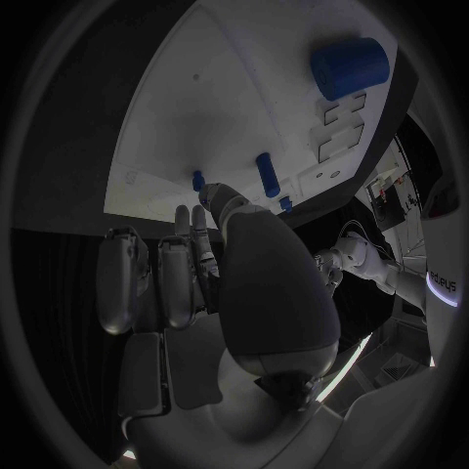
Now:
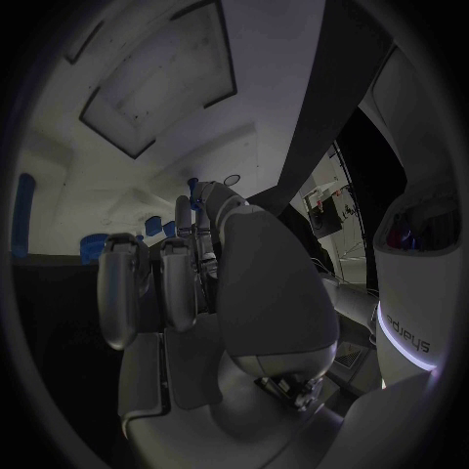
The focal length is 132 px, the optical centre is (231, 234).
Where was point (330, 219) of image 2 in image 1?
[393, 210]
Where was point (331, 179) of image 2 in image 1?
[392, 165]
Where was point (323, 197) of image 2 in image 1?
[386, 186]
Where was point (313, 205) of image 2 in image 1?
[375, 195]
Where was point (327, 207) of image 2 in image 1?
[390, 197]
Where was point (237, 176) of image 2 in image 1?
[338, 171]
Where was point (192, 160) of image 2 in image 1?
[325, 164]
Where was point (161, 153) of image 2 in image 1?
[314, 160]
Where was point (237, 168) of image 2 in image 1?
[339, 168]
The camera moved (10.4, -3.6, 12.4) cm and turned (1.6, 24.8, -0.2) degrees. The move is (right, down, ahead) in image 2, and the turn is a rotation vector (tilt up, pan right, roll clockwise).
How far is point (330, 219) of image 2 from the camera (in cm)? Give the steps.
In image 1: (393, 210)
Lens distortion: too large to triangulate
Estimated depth ≈ 141.5 cm
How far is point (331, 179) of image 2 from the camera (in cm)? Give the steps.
In image 1: (392, 165)
Lens distortion: too large to triangulate
Estimated depth ≈ 129.6 cm
